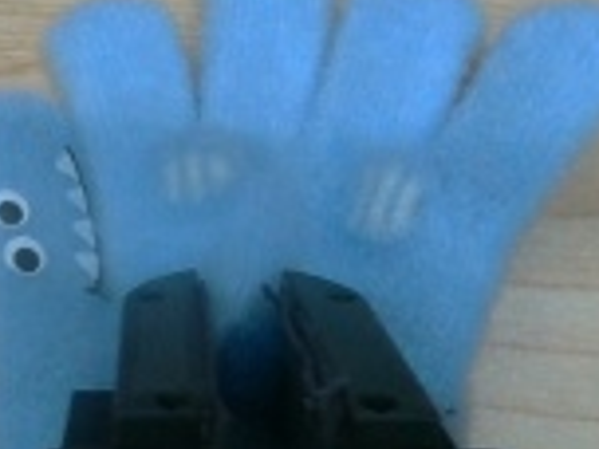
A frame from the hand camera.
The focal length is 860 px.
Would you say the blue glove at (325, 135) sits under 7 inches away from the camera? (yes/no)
yes
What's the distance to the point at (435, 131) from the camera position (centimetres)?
11.7 centimetres
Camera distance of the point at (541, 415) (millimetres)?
118 millimetres
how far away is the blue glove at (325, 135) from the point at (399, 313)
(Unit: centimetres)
2.7 centimetres
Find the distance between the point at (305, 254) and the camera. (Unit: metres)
0.108 metres
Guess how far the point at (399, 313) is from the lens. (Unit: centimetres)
10.3 centimetres
